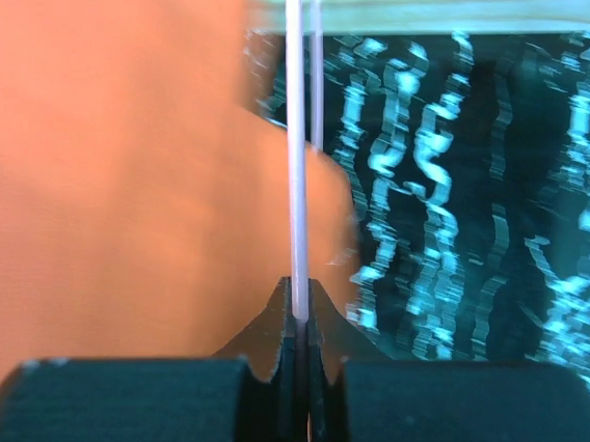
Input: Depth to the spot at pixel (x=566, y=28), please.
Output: Maybe 0.335 metres.
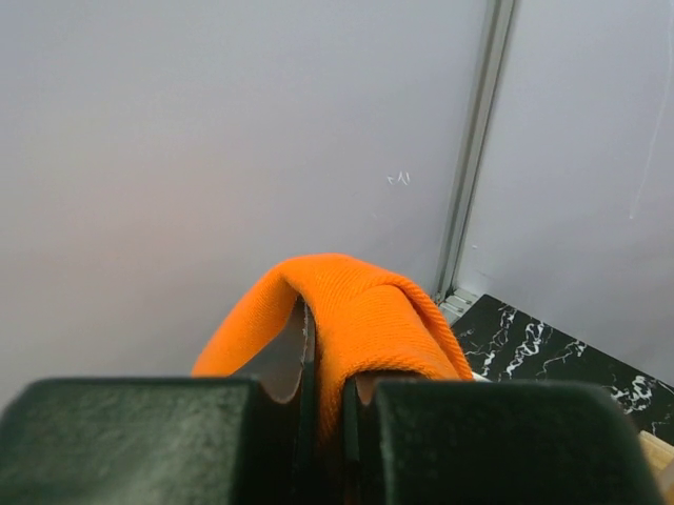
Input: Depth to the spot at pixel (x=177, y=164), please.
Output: Maybe 0.317 metres.
